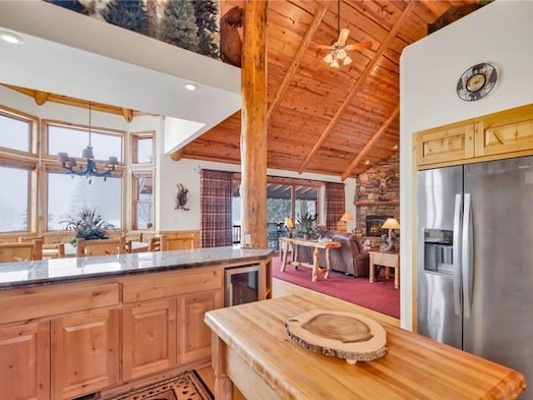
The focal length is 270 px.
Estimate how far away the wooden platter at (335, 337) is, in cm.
99.1
